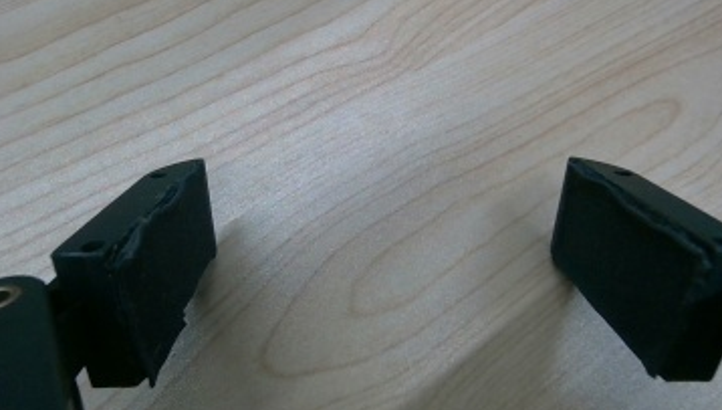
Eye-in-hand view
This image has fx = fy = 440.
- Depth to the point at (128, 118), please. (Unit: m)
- ~0.116 m
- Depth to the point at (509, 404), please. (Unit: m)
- ~0.090 m
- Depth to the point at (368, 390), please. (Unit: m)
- ~0.091 m
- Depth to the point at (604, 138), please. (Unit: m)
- ~0.117 m
